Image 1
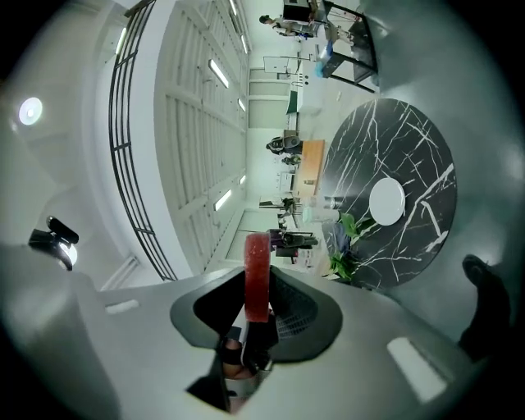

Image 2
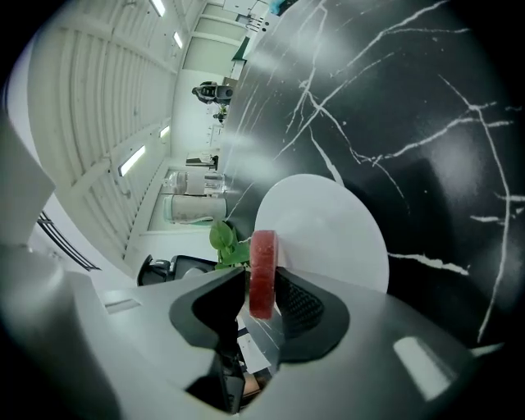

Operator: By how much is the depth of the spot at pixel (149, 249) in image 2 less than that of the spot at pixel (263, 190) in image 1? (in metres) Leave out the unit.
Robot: 4.94
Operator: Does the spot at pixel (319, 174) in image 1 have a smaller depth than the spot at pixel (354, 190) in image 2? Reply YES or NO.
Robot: NO.
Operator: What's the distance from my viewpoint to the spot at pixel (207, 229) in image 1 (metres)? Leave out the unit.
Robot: 3.26
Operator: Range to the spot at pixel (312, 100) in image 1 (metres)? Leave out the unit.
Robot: 2.78
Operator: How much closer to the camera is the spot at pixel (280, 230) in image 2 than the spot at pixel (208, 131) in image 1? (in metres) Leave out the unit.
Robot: 2.61
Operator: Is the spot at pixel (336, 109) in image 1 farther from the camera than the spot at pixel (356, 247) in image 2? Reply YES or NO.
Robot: YES.
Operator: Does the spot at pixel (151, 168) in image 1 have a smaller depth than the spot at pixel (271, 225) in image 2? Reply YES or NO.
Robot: NO.
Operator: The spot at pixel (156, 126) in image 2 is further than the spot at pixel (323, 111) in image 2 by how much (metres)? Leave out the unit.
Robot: 3.07
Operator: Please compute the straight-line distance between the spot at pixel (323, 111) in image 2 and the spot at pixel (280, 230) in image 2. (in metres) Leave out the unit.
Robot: 0.13
